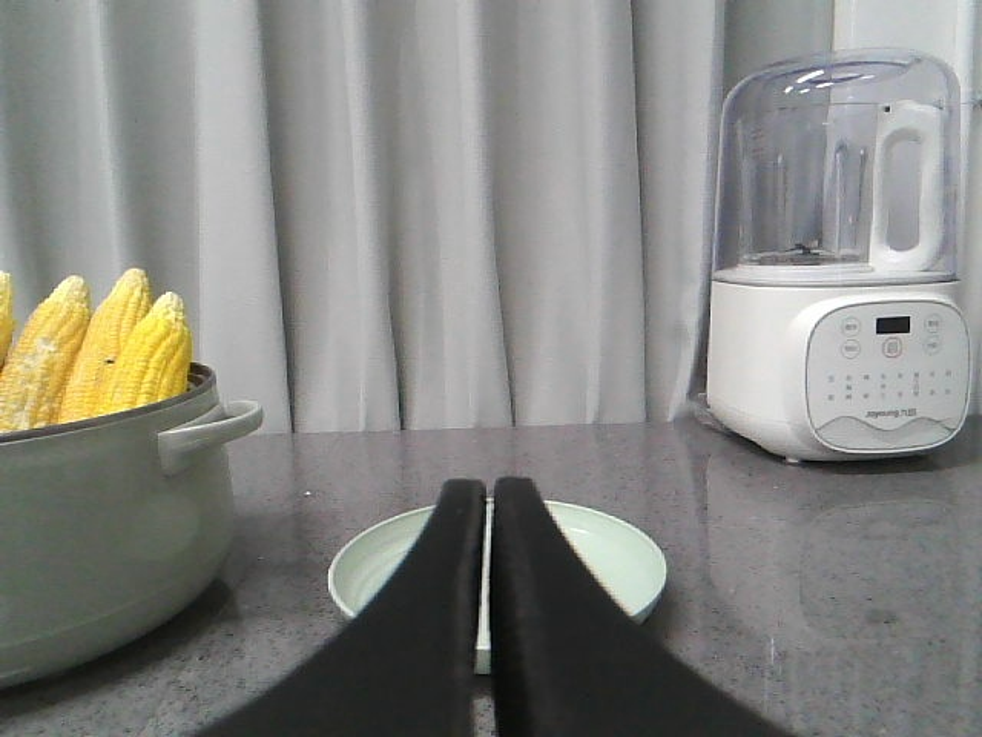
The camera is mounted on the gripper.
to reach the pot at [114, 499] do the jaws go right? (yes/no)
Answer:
no
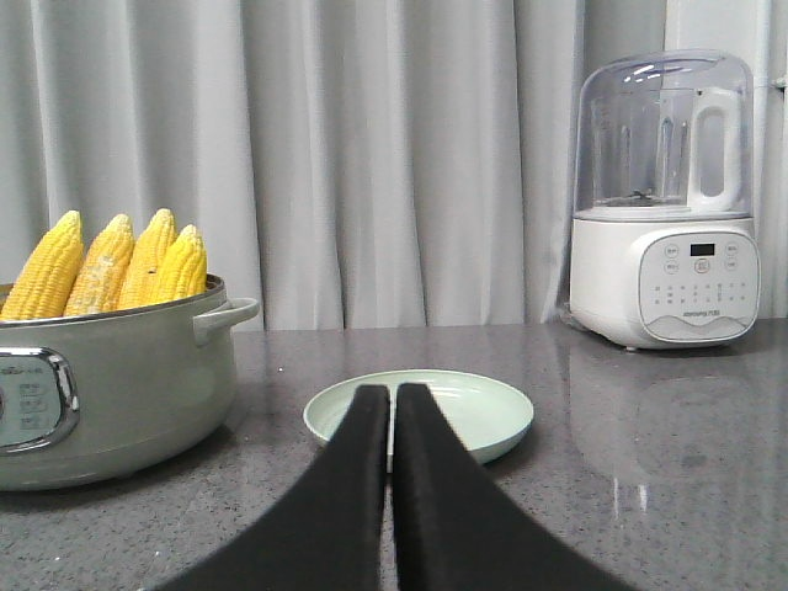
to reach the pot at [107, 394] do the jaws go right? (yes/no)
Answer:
no
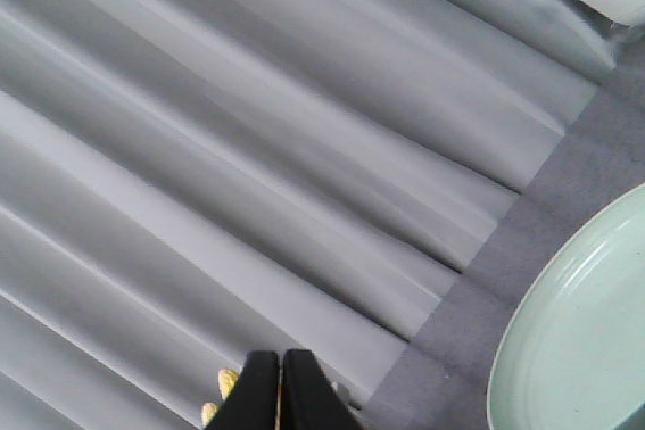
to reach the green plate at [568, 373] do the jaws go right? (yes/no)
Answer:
yes
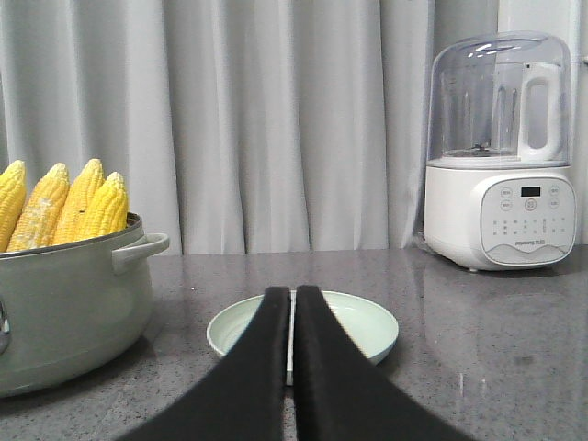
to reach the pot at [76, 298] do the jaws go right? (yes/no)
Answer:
no
